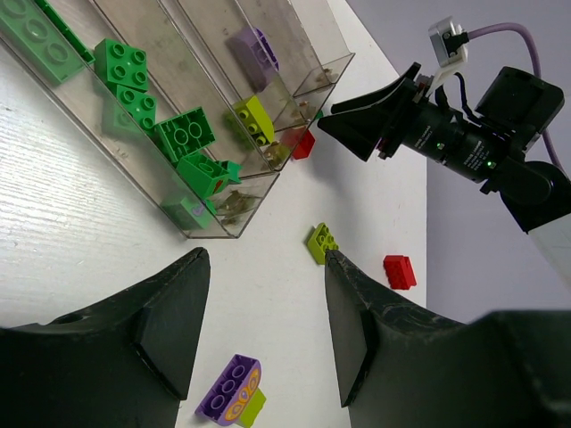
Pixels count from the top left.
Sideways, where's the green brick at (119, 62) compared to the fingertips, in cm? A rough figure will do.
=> left: 11
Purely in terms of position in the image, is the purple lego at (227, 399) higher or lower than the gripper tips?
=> lower
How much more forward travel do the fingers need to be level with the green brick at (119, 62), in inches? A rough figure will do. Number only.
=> 7
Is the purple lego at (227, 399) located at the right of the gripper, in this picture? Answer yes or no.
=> no
